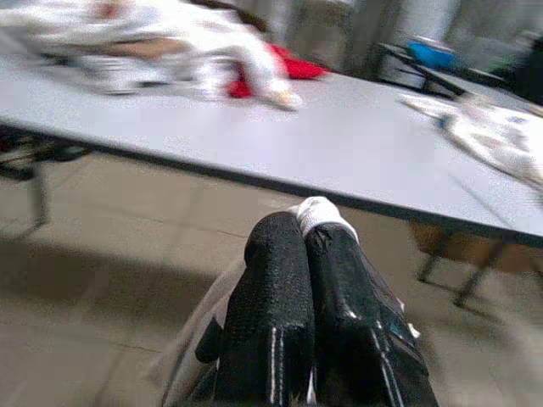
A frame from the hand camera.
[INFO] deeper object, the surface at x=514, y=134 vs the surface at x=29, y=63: The surface at x=514, y=134
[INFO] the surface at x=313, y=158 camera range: 40.0 cm
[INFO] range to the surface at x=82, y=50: 44.7 cm
